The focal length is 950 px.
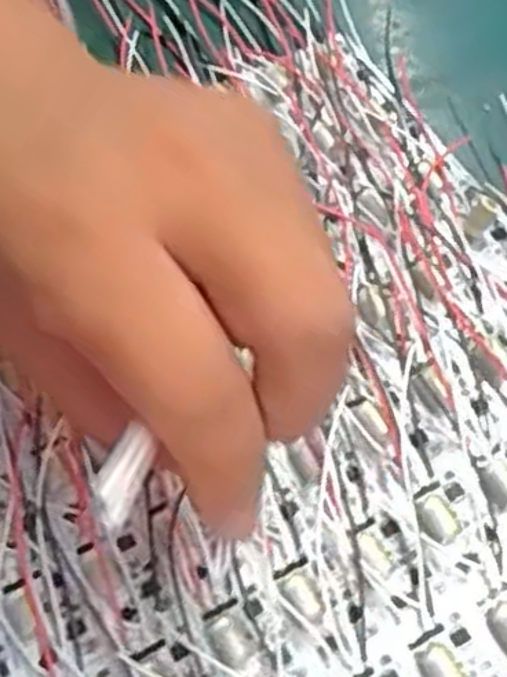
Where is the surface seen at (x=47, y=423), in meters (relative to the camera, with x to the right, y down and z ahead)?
(-0.062, 0.026, 0.291)

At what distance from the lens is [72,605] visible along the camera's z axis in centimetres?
26.7

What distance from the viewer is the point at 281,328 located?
170 millimetres

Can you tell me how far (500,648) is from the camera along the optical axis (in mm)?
254

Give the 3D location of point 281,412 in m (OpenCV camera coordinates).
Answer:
(0.006, 0.014, 0.179)

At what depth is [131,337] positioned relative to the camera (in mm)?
167

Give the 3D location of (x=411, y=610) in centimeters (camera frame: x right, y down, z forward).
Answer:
(4.3, 7.4, 25.9)

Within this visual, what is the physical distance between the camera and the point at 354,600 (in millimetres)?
262

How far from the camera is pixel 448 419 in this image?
28.6 cm

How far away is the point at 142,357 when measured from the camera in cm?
16.7

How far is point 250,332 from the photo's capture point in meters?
0.173

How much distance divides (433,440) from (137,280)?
14.4cm

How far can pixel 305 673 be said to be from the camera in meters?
0.255
